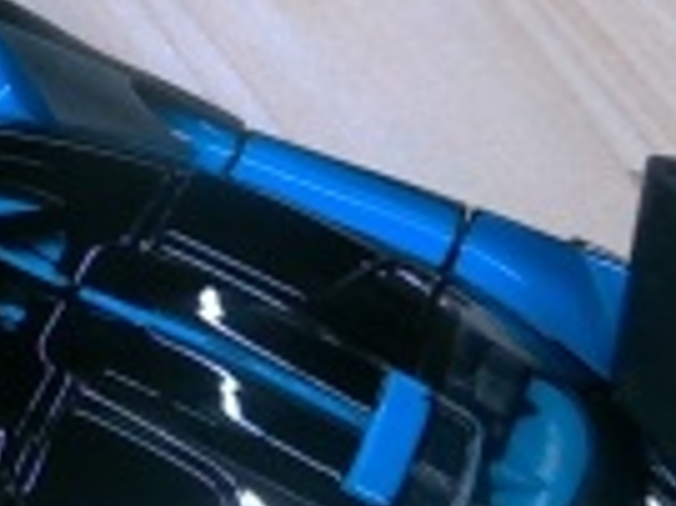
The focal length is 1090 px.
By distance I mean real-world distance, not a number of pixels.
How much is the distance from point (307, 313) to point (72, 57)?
Roughly 0.040m in a straight line.
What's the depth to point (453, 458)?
Somewhere near 0.097m.
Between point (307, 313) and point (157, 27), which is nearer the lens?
Point (307, 313), by the look of it.
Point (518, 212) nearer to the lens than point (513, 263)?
no
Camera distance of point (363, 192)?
0.115m or so.
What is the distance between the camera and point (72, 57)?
About 0.114m.
